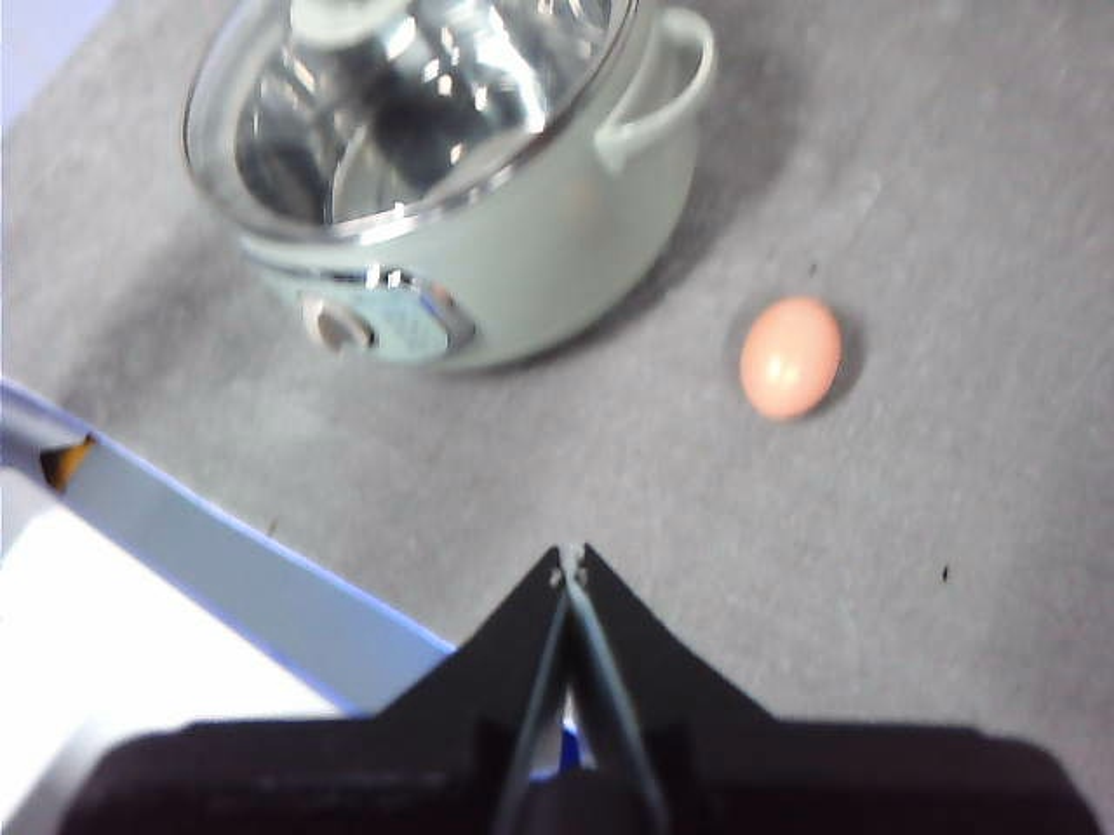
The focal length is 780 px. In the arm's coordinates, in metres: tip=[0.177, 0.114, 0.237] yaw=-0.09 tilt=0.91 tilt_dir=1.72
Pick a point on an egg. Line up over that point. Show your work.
Egg: at (794, 343)
Spot straight below the gripper: (724, 735)
Offset right in the image ≈ 0.049 m
Offset up in the image ≈ 0.157 m
Image right, in the arm's axes = (cos(yaw), sin(yaw)) = (cos(-0.09), sin(-0.09)) = (0.996, -0.090)
Image up, in the arm's axes = (-sin(yaw), cos(yaw)) = (0.090, 0.996)
Move = offset right × image right + offset up × image up = 0.049 × (0.996, -0.090) + 0.157 × (0.090, 0.996) = (0.063, 0.152) m
New position = tip + move = (0.177, 0.114) + (0.063, 0.152) = (0.240, 0.266) m
Distance to move = √(0.063² + 0.152²) = 0.165 m
Lined up before moving (within 0.02 m)? 0.165 ≥ 0.02, so no
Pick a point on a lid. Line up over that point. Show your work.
Lid: at (342, 117)
Spot straight below the gripper: (724, 735)
Offset right in the image ≈ -0.195 m
Offset up in the image ≈ 0.349 m
Image right, in the arm's axes = (cos(yaw), sin(yaw)) = (cos(-0.09), sin(-0.09)) = (0.996, -0.090)
Image up, in the arm's axes = (-sin(yaw), cos(yaw)) = (0.090, 0.996)
Move = offset right × image right + offset up × image up = -0.195 × (0.996, -0.090) + 0.349 × (0.090, 0.996) = (-0.163, 0.365) m
New position = tip + move = (0.177, 0.114) + (-0.163, 0.365) = (0.014, 0.479) m
Distance to move = √((-0.163)² + 0.365²) = 0.400 m
Lined up before moving (within 0.02 m)? 0.400 ≥ 0.02, so no
